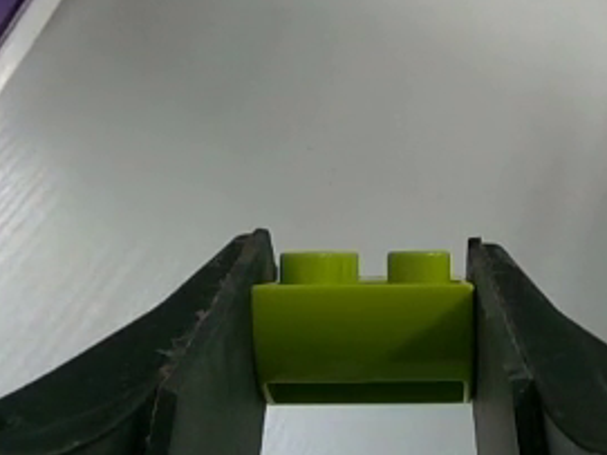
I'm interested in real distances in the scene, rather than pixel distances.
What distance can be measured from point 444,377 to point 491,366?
0.024 metres

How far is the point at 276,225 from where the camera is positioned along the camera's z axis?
0.376 metres

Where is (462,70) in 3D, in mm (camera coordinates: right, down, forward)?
(87, -85, 468)

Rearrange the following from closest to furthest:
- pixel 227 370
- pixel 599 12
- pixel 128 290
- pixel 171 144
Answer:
pixel 227 370, pixel 128 290, pixel 171 144, pixel 599 12

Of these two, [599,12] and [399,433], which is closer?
[399,433]

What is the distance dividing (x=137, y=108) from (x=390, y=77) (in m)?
0.139

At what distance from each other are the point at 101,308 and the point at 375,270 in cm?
12.5

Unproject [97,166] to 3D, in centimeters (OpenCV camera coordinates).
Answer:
(-7.6, -2.3, 34.0)

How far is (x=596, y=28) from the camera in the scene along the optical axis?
21.76 inches

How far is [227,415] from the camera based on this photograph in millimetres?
112

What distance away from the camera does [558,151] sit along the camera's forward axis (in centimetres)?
49.4

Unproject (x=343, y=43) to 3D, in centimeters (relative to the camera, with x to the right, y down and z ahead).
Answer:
(2.0, -9.0, 42.5)

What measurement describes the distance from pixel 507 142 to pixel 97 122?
0.228m

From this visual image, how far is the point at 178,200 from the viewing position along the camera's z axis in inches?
13.96

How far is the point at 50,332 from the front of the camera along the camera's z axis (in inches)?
12.42

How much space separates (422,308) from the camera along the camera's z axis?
127 mm

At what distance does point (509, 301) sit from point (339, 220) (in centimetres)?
28.6

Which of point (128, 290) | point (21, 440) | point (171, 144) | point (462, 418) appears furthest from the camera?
point (462, 418)

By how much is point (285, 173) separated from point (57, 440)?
1.040 ft

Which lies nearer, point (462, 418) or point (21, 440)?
point (21, 440)

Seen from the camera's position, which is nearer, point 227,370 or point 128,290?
point 227,370

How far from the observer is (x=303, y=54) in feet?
1.343

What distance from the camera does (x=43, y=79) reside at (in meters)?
0.338
